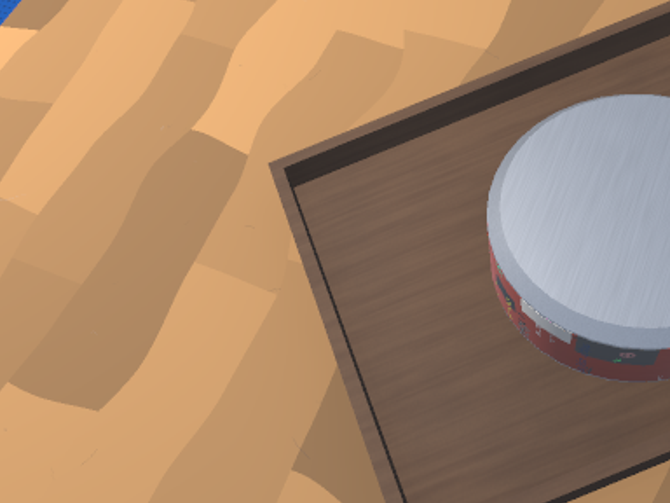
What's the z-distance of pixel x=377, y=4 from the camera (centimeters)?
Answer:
31.0
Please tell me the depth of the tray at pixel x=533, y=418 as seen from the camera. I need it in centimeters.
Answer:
20.3
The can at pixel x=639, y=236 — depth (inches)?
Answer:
7.3
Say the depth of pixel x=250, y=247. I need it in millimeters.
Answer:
262
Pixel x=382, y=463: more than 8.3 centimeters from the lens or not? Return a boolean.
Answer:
true
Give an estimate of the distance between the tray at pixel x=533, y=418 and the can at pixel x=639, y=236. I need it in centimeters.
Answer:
6.1
